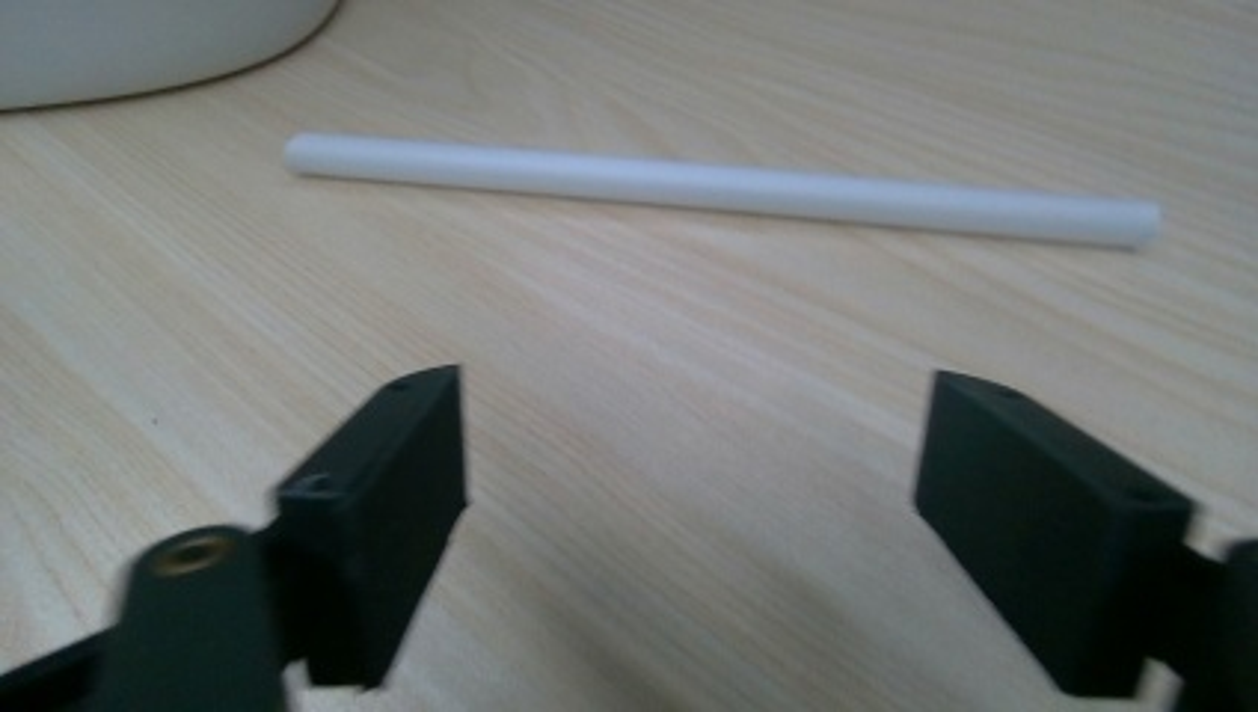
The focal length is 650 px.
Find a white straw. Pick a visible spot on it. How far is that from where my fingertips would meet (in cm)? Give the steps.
Where the fingertips would meet: at (678, 393), depth ≈ 11.2 cm
White straw: at (713, 185), depth ≈ 17.3 cm
Forward = object depth − fingertip depth = 17.3 − 11.2 = 6.1 cm
Right of the fingertips ≈ 1.4 cm
Down from the fingertips ≈ -5.2 cm
Straight-line distance = √(forward² + right² + down²) = √(6.1² + 1.4² + (-5.2)²) = 8.1 cm
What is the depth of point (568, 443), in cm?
13.9
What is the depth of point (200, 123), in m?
0.197
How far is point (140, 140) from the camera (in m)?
0.192
